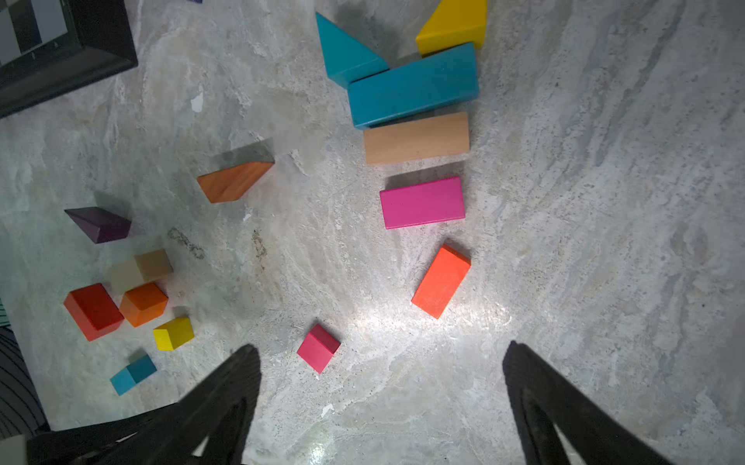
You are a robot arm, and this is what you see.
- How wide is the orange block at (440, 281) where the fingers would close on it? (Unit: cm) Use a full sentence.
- The width across the orange block at (440, 281) works out to 2.5 cm.
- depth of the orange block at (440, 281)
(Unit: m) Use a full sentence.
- The orange block at (440, 281) appears at a camera distance of 0.201 m.
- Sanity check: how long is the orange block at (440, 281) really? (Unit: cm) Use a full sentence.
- At full length, the orange block at (440, 281) measures close to 5.1 cm.
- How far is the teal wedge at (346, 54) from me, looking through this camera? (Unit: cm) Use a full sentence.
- The range from the camera to the teal wedge at (346, 54) is 17.9 cm.
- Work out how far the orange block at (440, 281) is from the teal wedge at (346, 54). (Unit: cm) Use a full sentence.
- The orange block at (440, 281) and the teal wedge at (346, 54) sit about 16.5 cm from each other.
